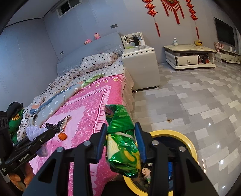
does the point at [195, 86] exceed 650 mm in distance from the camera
yes
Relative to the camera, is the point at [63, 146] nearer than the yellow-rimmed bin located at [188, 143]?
no
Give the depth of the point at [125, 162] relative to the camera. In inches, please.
2.8 in
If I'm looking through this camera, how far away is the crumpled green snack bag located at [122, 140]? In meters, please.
0.092 m
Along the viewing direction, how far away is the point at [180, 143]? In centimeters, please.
28.2 cm
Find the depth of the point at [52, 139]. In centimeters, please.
45.4 cm
